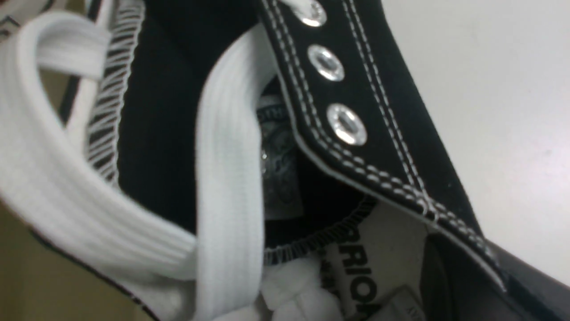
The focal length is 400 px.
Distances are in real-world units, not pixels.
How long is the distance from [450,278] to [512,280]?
0.01m

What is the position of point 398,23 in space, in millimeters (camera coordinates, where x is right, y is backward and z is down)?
(70, -269, -96)

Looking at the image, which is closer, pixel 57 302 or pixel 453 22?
pixel 57 302

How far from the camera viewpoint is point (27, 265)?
0.23 m

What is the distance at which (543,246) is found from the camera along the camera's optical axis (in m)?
0.23

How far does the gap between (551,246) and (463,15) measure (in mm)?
154

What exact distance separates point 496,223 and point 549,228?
29 millimetres

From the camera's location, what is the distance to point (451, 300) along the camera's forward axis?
0.08 m

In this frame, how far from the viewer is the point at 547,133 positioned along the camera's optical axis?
0.25 metres

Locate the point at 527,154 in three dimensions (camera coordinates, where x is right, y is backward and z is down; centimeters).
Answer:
(14.1, -24.4, -0.8)

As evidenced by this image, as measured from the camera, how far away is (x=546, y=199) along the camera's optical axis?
0.24m

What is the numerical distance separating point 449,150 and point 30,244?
0.834ft

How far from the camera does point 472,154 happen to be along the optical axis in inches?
9.73

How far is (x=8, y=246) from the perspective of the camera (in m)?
0.23

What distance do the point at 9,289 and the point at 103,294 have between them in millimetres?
52

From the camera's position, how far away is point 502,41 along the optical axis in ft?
0.86

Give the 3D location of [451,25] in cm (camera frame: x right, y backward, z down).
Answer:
(10.3, -26.6, -9.3)

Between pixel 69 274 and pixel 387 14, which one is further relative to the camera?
pixel 387 14

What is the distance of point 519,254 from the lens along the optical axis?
0.763ft

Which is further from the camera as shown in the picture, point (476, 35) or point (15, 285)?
point (476, 35)

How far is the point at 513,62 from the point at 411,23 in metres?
0.07
